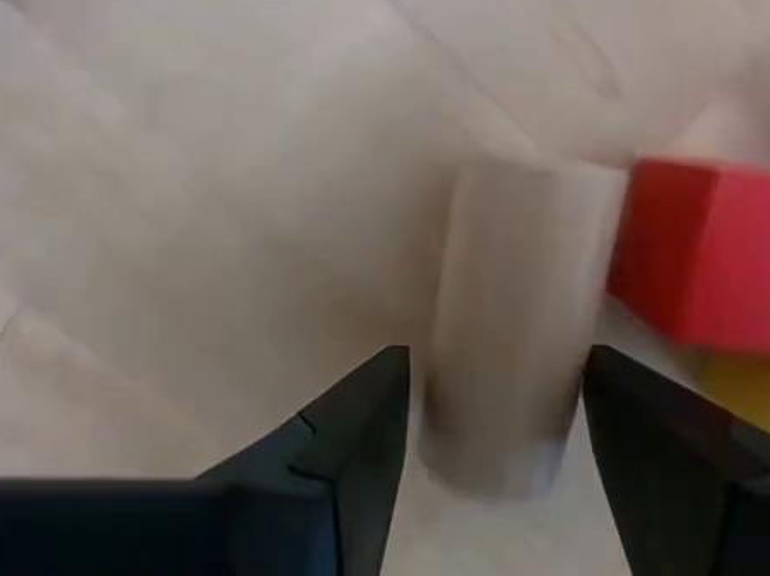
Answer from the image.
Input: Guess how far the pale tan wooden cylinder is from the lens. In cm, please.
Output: around 9.1 cm
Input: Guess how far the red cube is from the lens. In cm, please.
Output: around 8.9 cm
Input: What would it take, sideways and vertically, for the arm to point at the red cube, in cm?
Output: right by 3.8 cm, up by 2.7 cm
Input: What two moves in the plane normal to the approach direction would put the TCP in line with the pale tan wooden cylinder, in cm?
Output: right by 0.1 cm, up by 1.8 cm
